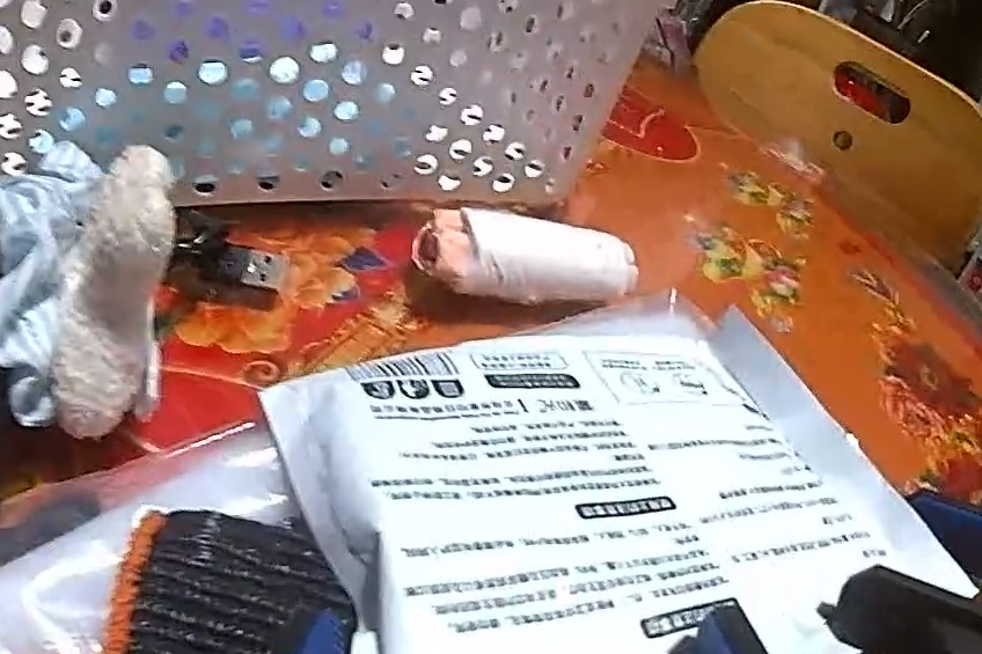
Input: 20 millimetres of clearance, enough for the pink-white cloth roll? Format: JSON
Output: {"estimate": false}
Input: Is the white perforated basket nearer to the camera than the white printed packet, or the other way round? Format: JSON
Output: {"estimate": "white printed packet"}
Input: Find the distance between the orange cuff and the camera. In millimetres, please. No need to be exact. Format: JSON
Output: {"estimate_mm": 113}
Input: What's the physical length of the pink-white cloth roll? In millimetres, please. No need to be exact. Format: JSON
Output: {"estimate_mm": 79}
